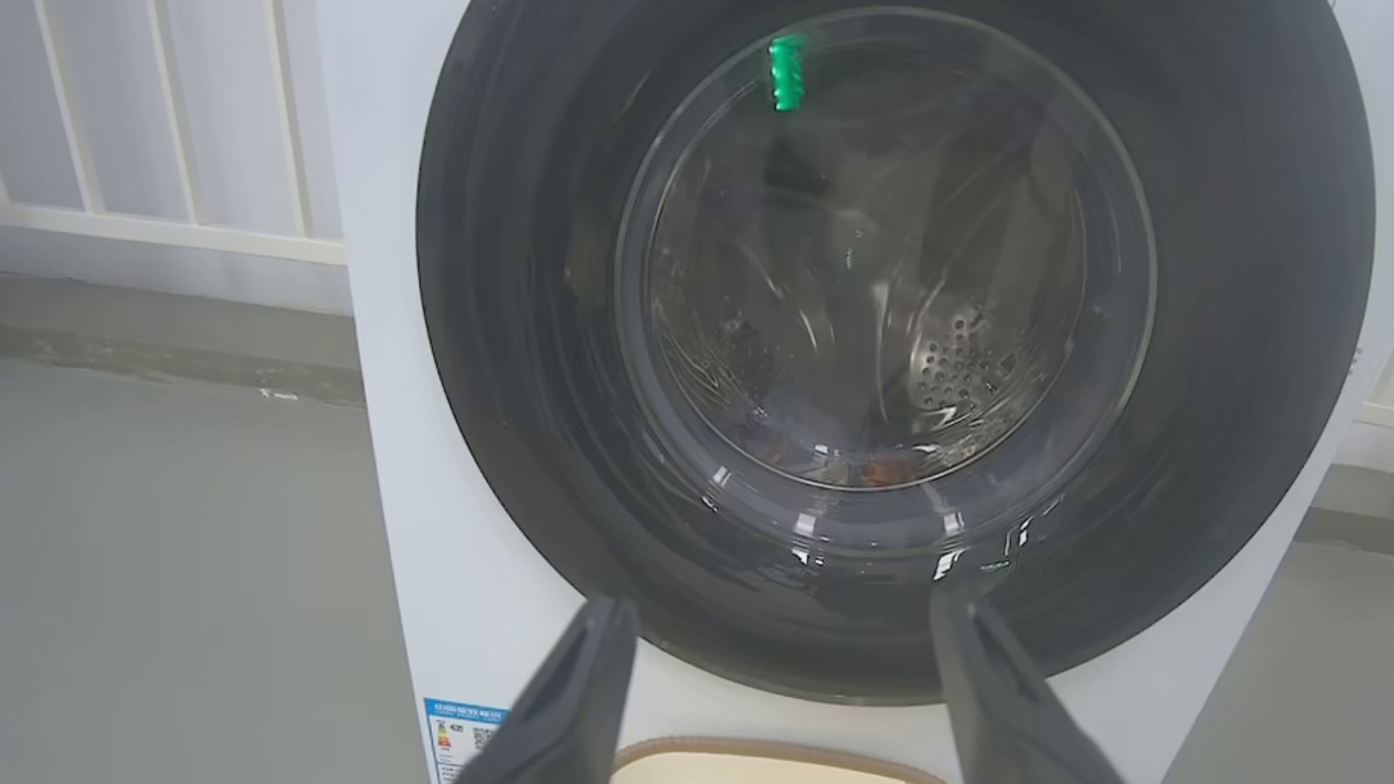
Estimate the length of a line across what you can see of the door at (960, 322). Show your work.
Real size ≈ 45.2 cm
Endpoints: (426, 322), (1361, 322)
Size in pixels = 1361 - 426 = 935 px
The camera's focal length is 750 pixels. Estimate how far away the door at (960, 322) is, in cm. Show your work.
Depth = focal length · real size / size in pixels = 750 · 45.2 / 935 = 36.3 cm
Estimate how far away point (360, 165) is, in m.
0.37
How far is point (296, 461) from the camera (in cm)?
90.2
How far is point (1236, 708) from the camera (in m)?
0.82
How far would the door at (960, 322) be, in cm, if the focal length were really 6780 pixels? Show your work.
Depth = focal length · real size / size in pixels = 6780 · 45.2 / 935 = 327.8 cm
